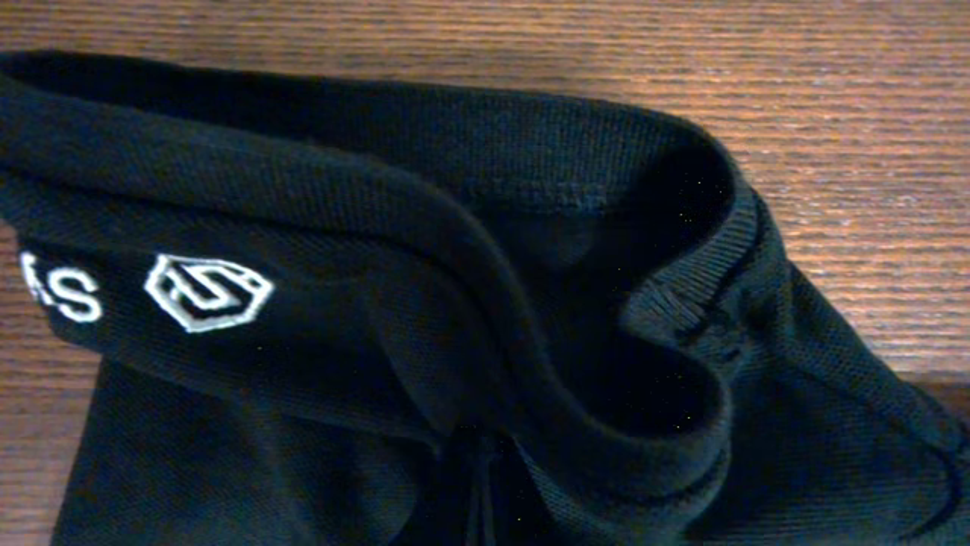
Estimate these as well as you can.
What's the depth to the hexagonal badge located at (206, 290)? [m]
I'd estimate 0.088 m.
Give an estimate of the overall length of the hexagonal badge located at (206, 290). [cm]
Best guess, 2.2 cm.
